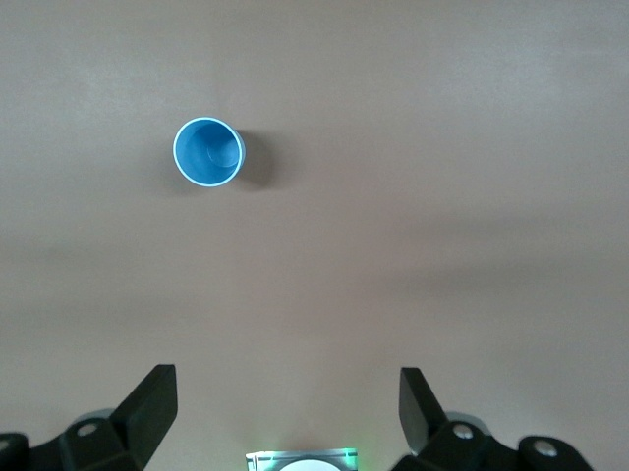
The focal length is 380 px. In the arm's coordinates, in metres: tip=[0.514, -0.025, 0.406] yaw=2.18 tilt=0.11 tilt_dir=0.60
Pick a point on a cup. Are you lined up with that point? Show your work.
Cup: at (208, 147)
Where the gripper would land: (306, 216)
Error right in the picture ~ -0.135 m
Error up in the picture ~ 0.100 m
Picture right, in the arm's axes = (cos(yaw), sin(yaw)) = (cos(2.18), sin(2.18)) = (-0.572, 0.820)
Picture up, in the arm's axes = (-sin(yaw), cos(yaw)) = (-0.820, -0.572)
Move = error right * picture right + error up * picture up = -0.135 * (-0.572, 0.820) + 0.100 * (-0.820, -0.572) = (-0.005, -0.168) m
Goal = tip + move = (0.514, -0.025) + (-0.005, -0.168) = (0.509, -0.193) m
Distance to move = sqrt((-0.005)**2 + (-0.168)**2) = 0.168 m
Lined up (within 0.02 m)? 0.168 >= 0.02, so no
